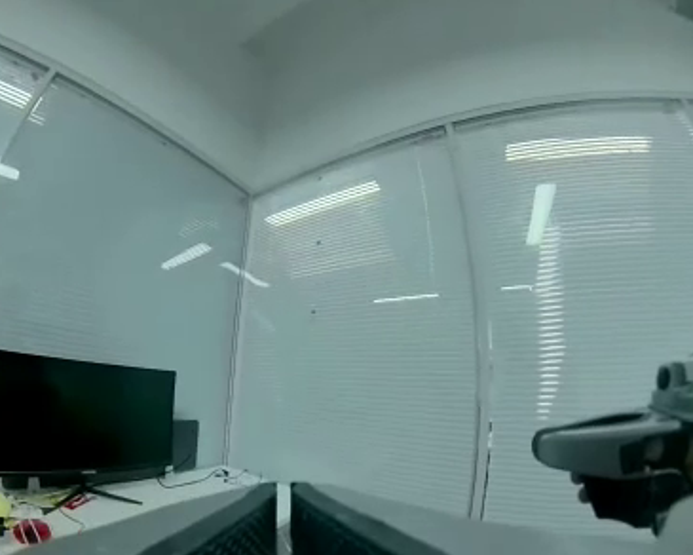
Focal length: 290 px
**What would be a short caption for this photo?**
Office corner with glass walls and blinds

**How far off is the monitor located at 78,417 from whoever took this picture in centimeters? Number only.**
55.1

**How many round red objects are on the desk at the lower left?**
There is one round red object on the desk.

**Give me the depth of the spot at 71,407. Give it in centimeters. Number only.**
54.2

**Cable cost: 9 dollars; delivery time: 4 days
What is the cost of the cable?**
The cable costs 9 dollars.

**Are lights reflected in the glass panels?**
Yes, several bright lights are reflected in the glass.

